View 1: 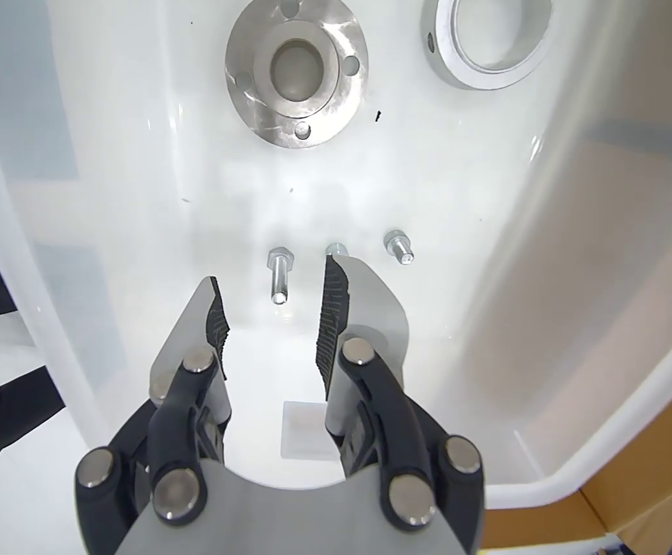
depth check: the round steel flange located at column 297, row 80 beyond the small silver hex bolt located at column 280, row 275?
nope

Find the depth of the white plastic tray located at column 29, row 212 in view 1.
around 5.9 centimetres

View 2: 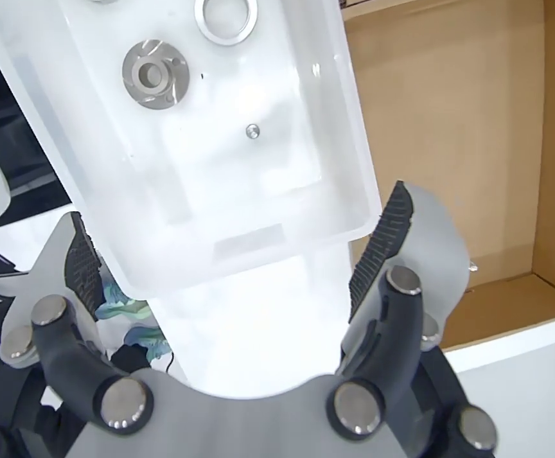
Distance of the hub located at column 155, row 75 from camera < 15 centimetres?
nope

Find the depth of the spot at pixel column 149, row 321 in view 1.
around 18.9 centimetres

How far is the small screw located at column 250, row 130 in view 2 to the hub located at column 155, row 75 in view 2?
around 9.2 centimetres

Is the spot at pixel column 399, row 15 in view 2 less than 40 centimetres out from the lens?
yep

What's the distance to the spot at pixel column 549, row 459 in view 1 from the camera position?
around 14.2 centimetres

